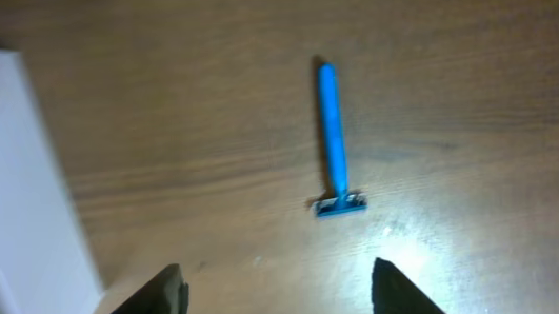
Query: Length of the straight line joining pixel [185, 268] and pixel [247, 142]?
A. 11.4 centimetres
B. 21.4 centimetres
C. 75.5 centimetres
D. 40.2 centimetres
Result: A. 11.4 centimetres
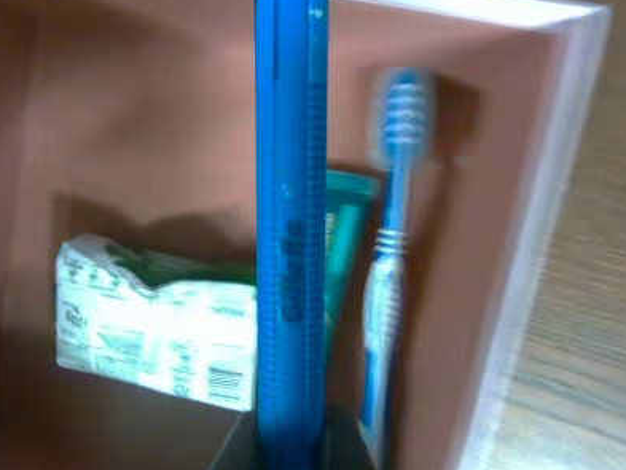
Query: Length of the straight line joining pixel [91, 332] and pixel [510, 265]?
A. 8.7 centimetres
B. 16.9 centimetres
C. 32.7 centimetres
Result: B. 16.9 centimetres
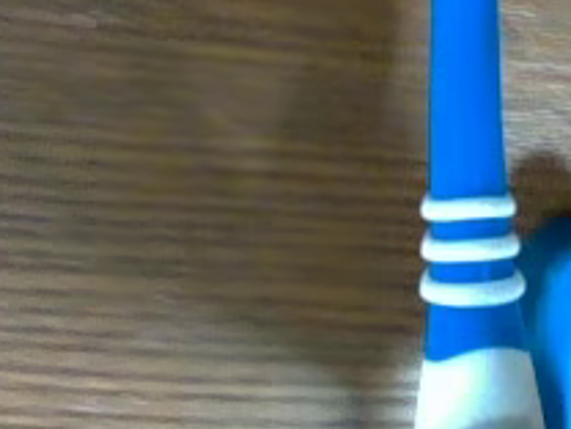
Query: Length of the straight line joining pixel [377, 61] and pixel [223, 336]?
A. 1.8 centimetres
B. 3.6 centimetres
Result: B. 3.6 centimetres
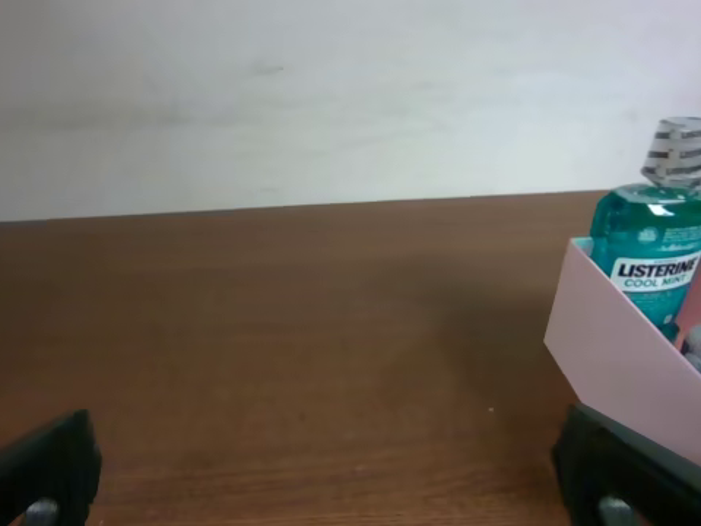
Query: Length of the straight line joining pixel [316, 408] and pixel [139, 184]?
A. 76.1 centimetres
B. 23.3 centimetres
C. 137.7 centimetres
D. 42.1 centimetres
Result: D. 42.1 centimetres
